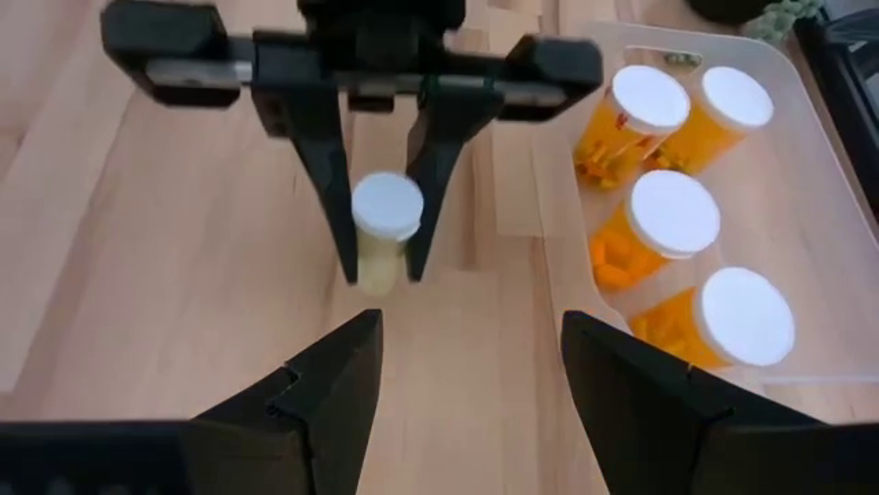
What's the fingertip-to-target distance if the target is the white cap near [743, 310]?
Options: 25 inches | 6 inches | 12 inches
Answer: 6 inches
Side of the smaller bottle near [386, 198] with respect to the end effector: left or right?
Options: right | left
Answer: left
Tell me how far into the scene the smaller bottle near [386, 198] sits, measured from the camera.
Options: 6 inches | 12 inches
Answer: 6 inches
